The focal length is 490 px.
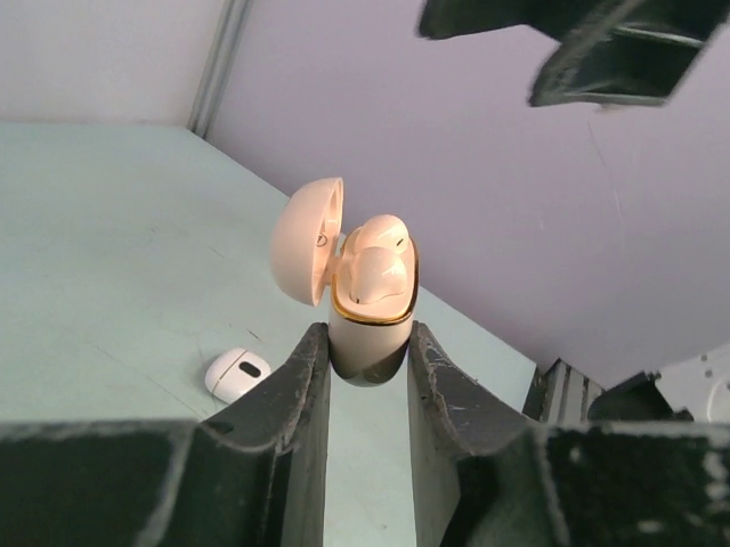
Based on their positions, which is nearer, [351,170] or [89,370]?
[89,370]

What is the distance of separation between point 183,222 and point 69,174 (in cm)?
13.5

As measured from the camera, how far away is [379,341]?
0.403 feet

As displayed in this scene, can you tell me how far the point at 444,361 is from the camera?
10.9 centimetres

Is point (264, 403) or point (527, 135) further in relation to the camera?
point (527, 135)

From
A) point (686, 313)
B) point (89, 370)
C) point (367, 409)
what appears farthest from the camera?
point (686, 313)

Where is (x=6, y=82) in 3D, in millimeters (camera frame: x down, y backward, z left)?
(-227, -594, 427)

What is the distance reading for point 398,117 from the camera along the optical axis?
743 mm

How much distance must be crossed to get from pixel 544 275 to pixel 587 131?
20.6 cm

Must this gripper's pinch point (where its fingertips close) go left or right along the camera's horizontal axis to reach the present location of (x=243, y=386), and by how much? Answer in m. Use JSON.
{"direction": "left", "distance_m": 0.098}

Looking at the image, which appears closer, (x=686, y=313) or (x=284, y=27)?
(x=686, y=313)

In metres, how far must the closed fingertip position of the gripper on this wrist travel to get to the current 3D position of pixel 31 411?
0.28

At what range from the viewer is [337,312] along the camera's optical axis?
12.2cm

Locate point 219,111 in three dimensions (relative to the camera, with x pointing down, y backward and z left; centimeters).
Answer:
(-28.9, -87.8, 25.8)

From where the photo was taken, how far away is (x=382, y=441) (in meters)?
0.43

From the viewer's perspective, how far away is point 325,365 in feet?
0.37

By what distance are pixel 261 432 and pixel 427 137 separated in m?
0.71

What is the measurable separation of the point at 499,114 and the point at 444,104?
0.267ft

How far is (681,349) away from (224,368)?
0.60 m

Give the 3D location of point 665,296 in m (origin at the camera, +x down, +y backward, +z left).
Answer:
(0.032, -0.646, -0.407)

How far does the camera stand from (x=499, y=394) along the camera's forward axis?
1.909 feet

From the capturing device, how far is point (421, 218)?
0.76 m

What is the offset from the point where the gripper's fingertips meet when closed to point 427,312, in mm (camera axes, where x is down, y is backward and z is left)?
(37, -529, -84)

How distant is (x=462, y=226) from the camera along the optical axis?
0.74 meters

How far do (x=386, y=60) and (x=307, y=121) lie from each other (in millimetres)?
163

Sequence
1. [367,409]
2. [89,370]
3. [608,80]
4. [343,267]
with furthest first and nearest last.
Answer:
[367,409]
[89,370]
[608,80]
[343,267]

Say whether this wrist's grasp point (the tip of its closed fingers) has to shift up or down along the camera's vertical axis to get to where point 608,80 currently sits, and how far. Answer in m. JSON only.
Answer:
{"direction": "up", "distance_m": 0.091}
